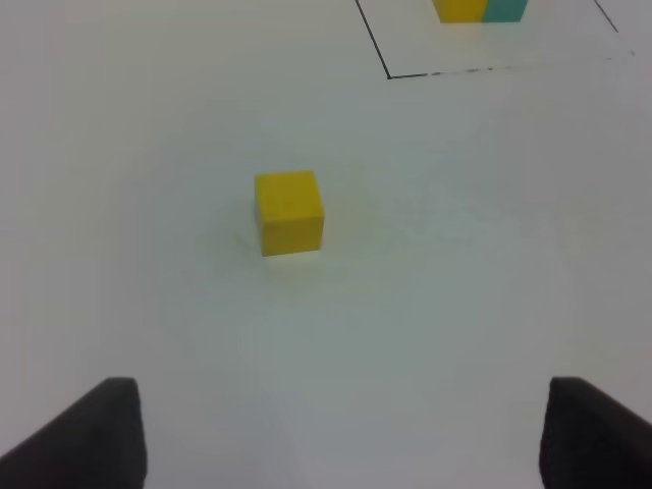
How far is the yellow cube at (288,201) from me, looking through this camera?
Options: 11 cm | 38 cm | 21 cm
38 cm
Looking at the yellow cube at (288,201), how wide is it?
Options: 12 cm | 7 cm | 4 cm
4 cm
